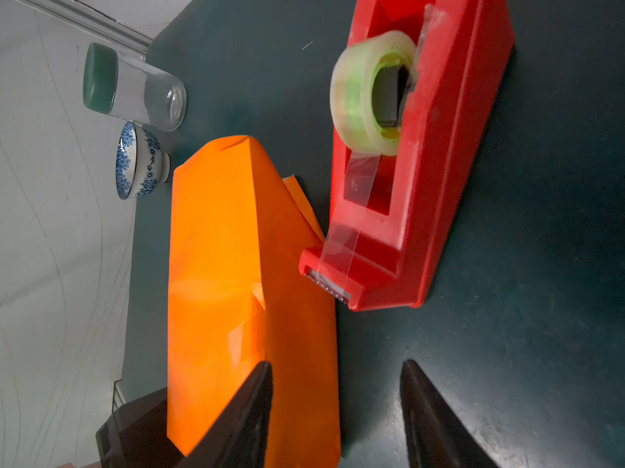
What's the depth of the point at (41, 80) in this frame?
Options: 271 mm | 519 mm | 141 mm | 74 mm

519 mm

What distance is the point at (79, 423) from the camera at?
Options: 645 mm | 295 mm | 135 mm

645 mm

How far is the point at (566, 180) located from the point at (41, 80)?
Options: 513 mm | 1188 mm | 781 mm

781 mm

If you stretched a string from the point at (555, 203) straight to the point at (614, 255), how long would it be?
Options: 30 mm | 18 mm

30 mm

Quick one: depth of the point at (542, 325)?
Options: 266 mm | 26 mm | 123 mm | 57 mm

123 mm

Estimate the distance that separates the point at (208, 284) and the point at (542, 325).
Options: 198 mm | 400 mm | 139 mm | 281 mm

198 mm

